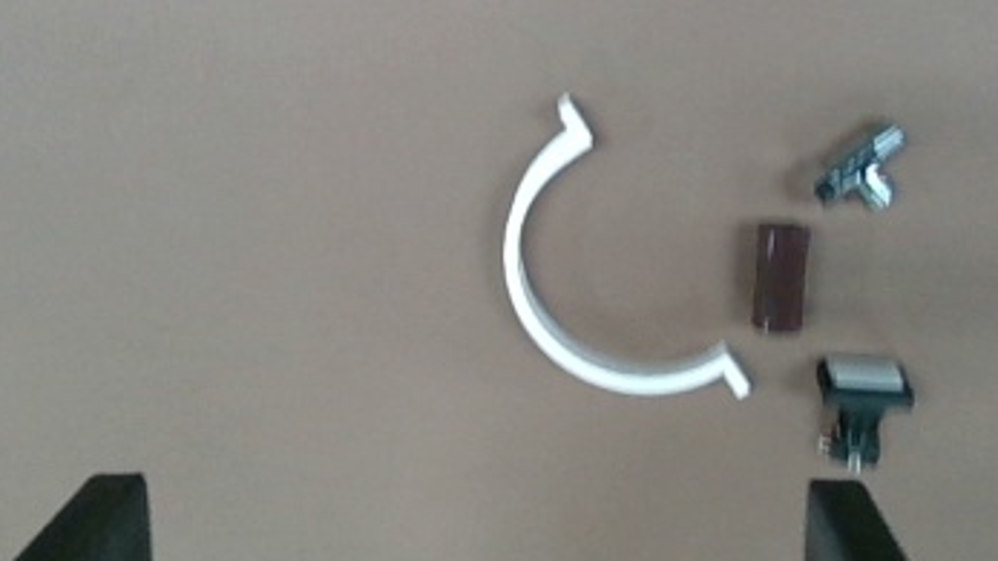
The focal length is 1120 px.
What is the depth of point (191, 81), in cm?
65.7
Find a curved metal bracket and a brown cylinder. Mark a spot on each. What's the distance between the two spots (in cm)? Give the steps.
Curved metal bracket: pixel (637, 381), depth ≈ 65.1 cm
Brown cylinder: pixel (777, 312), depth ≈ 63.3 cm
Offset in the image plane ≈ 9.0 cm
Depth offset = 65.1 - 63.3 = 1.8 cm
Total distance = sqrt(offset in the image plane^2 + depth offset^2) = sqrt(9.0^2 + 1.8^2) = 9.2 cm
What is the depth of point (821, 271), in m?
0.654
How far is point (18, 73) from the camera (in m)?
0.662
